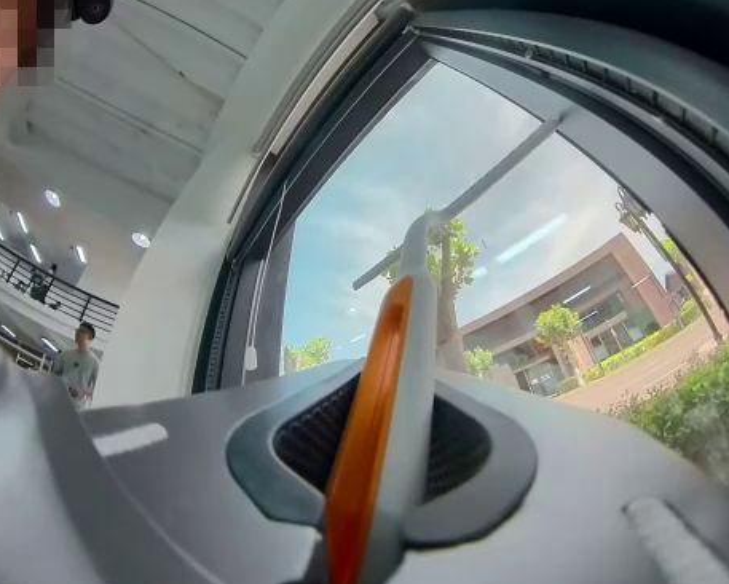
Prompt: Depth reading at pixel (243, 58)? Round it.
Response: 36 inches.

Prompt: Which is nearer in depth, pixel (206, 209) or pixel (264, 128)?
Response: Pixel (206, 209).

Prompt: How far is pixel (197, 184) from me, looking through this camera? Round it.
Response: 32 inches.

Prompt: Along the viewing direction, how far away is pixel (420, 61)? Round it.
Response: 12 inches.

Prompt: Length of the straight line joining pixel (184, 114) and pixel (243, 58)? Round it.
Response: 23 inches.

